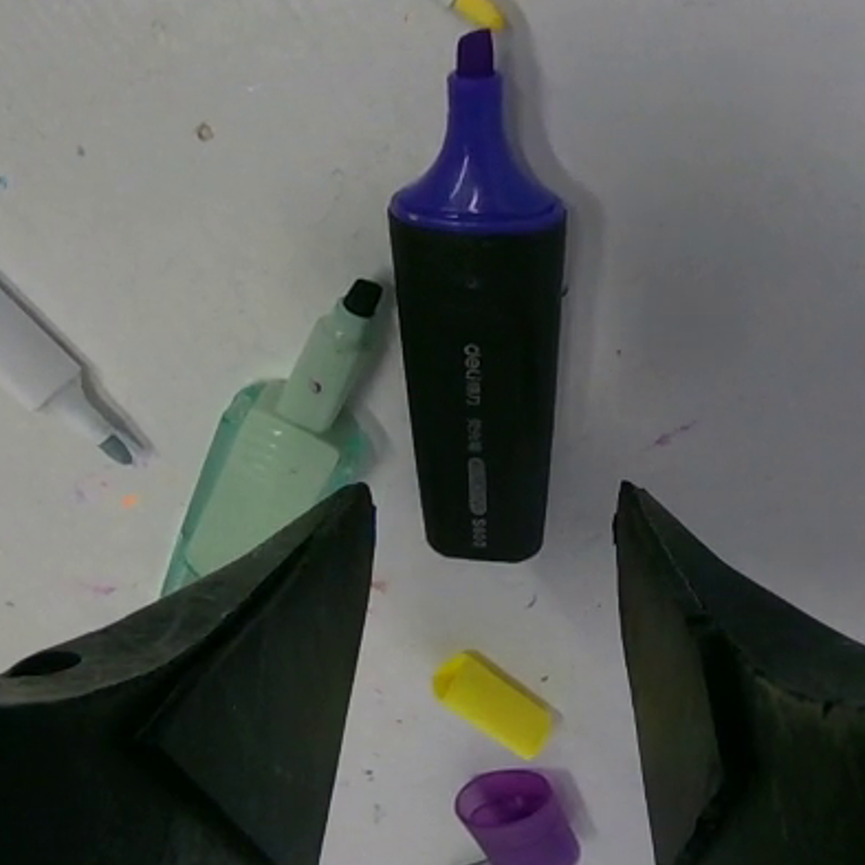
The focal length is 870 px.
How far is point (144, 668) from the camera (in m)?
0.072
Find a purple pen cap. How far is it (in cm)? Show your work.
Pixel: (511, 811)
Edges: (483, 850), (558, 800)
Apparent size = √((558 − 483)² + (850 − 800)²) = 90 px
Real size ≈ 2.5 cm
Distance from the camera = focal length × real size ÷ apparent size = 870 × 2.5 ÷ 90 = 24.2 cm
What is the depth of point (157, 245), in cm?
15.3
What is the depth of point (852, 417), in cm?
15.8
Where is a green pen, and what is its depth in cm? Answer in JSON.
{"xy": [287, 445], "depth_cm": 16.1}
